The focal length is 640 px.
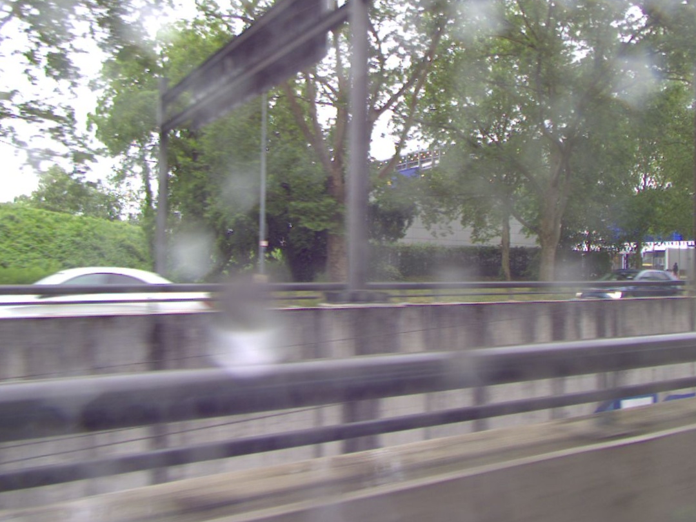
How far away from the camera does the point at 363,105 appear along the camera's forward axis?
11403mm

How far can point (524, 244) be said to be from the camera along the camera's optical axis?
59.2 meters

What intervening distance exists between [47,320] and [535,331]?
31.6 ft

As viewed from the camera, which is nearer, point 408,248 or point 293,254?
point 293,254

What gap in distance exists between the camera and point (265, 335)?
408 inches

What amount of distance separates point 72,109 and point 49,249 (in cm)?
2198

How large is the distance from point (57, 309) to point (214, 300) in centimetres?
268

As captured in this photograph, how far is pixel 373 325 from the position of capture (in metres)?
11.1

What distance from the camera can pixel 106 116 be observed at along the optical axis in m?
37.9

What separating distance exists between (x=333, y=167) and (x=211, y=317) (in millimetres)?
18341

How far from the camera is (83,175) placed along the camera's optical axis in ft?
80.7

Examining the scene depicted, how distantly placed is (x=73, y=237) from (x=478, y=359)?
4551 centimetres

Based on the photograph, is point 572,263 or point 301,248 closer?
point 301,248

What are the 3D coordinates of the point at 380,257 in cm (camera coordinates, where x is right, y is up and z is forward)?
(256, 25, 5017)

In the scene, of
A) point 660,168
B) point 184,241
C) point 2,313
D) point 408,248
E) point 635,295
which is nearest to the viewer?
point 2,313

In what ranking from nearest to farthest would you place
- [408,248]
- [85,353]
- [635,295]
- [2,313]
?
1. [85,353]
2. [2,313]
3. [635,295]
4. [408,248]

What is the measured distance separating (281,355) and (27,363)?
12.6ft

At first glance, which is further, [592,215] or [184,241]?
[592,215]

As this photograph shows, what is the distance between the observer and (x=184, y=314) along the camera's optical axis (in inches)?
380

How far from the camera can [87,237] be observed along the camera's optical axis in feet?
175

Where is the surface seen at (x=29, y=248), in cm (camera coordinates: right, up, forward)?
(-2036, 78, 4008)

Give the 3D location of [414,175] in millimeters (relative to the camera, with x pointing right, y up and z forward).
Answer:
(3918, 4860, 37738)

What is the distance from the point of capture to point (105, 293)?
34.5 feet
